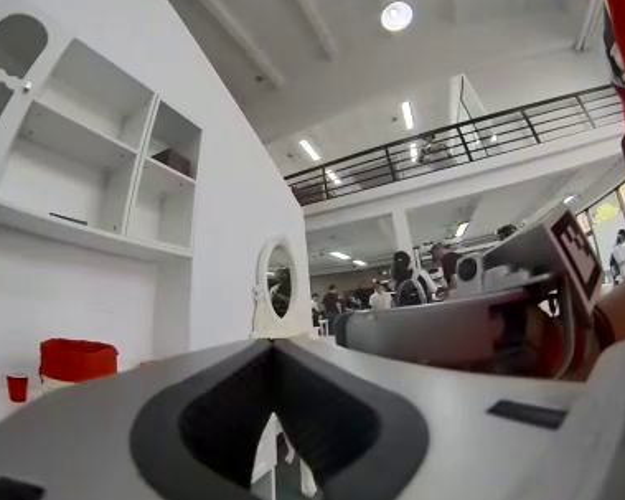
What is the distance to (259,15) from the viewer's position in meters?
2.760

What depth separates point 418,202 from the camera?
11.762 feet

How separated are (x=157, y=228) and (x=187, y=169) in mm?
290

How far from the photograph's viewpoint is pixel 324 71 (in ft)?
12.353

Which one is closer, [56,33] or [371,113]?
[56,33]

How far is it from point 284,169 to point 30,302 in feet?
15.264

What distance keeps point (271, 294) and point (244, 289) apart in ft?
0.980

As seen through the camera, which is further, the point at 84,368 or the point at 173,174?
the point at 173,174

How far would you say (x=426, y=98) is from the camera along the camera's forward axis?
12.489 feet

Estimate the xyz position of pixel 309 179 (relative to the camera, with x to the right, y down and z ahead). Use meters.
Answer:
(-0.033, -1.230, 4.250)

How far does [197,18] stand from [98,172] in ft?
12.389

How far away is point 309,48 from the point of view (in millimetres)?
3395

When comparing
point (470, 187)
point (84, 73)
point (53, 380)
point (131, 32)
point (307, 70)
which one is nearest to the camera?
point (53, 380)

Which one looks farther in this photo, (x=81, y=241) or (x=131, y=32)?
(x=131, y=32)

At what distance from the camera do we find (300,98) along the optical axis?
12.755ft

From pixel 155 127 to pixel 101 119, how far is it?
236 millimetres

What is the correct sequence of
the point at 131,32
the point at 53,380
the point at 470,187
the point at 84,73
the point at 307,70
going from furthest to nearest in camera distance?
the point at 307,70
the point at 470,187
the point at 131,32
the point at 84,73
the point at 53,380

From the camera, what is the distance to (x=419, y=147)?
146.61 inches

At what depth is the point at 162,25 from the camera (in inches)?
37.97

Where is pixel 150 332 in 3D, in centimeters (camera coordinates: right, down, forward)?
(-64.0, 35.9, 86.4)

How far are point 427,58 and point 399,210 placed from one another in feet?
8.340

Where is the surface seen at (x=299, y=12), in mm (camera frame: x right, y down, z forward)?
(-9, -3544, 2811)

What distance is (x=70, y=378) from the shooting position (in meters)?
0.329
